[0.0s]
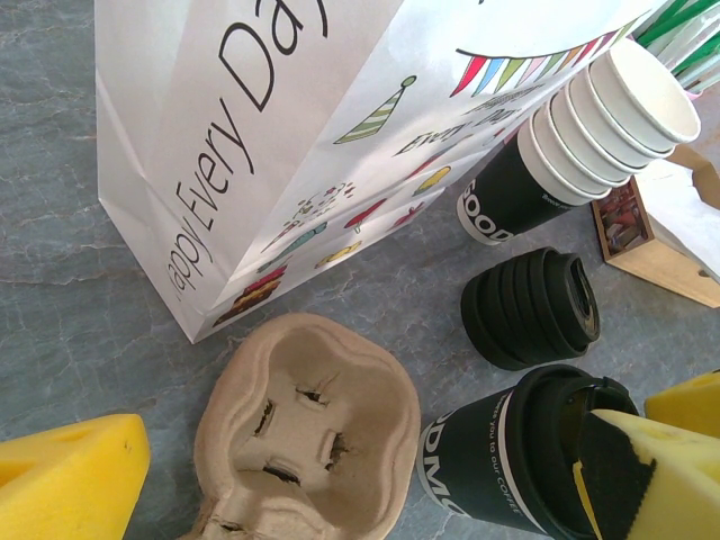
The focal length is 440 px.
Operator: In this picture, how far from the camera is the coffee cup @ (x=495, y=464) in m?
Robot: 0.210
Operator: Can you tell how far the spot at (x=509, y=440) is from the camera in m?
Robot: 0.206
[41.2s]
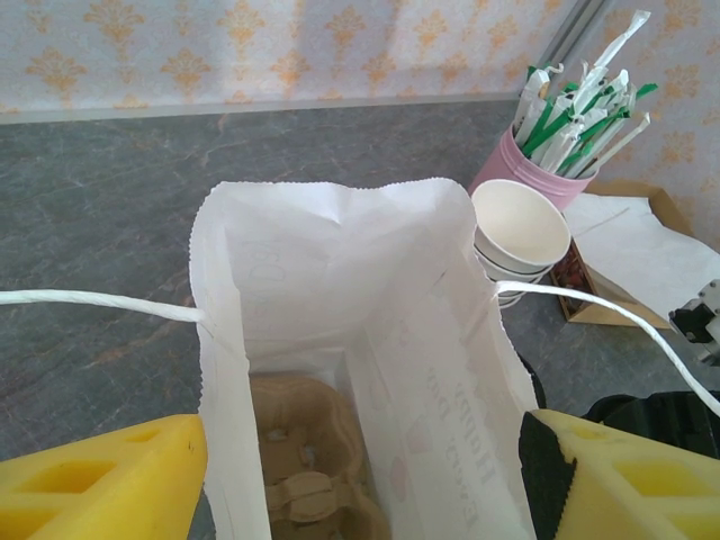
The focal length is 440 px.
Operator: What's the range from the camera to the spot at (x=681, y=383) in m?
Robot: 0.537
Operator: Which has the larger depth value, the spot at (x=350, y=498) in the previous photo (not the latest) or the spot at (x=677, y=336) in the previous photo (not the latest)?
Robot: spot at (x=677, y=336) in the previous photo (not the latest)
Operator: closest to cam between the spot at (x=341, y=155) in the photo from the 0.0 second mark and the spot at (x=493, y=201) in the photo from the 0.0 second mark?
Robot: spot at (x=341, y=155) in the photo from the 0.0 second mark
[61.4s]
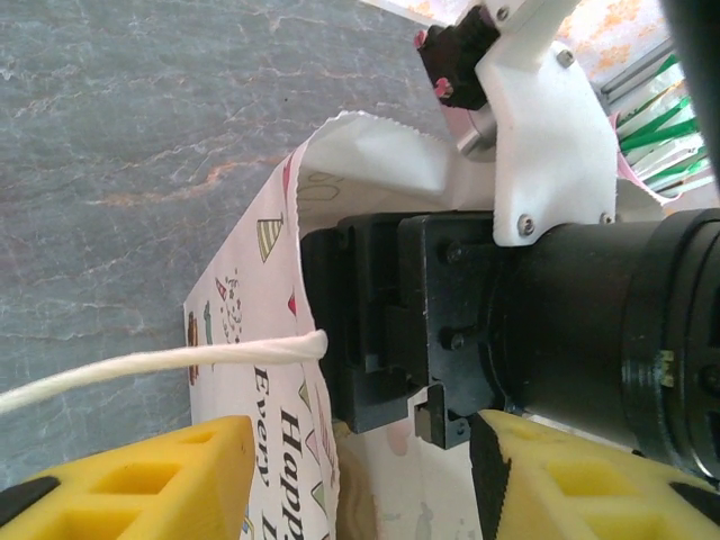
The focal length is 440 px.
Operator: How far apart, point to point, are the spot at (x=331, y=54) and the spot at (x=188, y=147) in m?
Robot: 0.211
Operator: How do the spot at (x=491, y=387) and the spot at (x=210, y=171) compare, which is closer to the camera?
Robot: spot at (x=491, y=387)
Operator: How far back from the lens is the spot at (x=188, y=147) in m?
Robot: 0.379
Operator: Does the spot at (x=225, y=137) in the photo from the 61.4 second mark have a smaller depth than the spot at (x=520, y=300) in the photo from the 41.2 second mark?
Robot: yes
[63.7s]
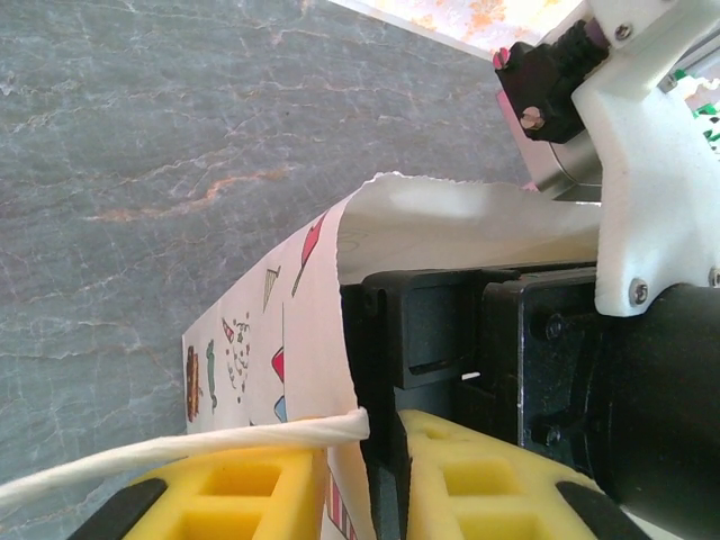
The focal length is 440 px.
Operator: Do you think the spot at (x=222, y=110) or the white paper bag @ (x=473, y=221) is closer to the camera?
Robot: white paper bag @ (x=473, y=221)
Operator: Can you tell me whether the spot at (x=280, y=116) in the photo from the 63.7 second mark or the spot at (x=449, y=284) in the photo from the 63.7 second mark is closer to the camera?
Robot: spot at (x=449, y=284) in the photo from the 63.7 second mark
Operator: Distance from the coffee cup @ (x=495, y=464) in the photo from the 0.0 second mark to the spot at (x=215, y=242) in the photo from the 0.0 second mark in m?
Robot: 0.164
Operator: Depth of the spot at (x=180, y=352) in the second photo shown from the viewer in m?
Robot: 0.405
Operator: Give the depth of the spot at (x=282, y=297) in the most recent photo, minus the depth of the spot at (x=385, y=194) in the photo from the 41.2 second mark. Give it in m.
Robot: -0.072
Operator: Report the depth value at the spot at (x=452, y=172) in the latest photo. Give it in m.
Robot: 0.520
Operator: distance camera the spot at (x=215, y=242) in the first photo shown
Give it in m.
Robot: 0.172
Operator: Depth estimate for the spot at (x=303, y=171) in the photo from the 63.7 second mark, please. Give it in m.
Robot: 0.426
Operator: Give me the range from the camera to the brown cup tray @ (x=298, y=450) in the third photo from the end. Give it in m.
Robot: 0.373
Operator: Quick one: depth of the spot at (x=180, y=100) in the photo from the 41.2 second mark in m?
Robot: 0.598
